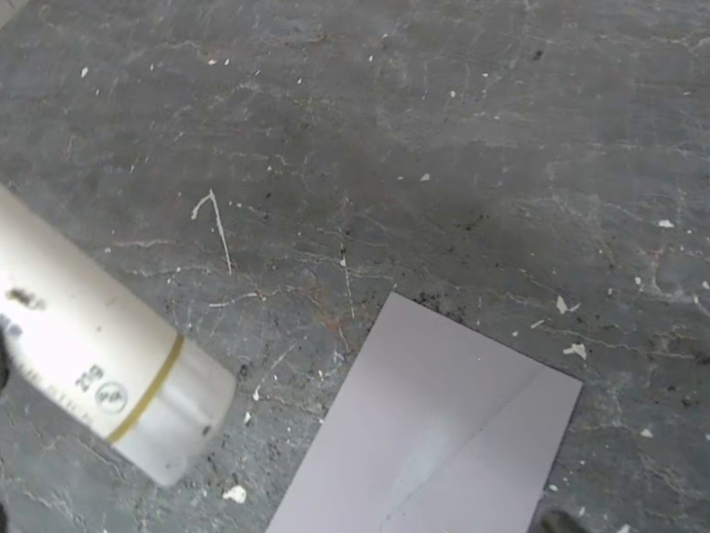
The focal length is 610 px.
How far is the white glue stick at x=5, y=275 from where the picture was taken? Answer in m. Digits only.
0.105
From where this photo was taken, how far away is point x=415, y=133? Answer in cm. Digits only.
42.7
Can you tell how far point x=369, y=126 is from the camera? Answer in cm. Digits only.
43.7
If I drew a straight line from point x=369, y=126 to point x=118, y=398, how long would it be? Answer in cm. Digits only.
34.8
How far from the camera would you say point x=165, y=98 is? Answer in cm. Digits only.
48.4
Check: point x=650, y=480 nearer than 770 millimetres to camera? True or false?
true
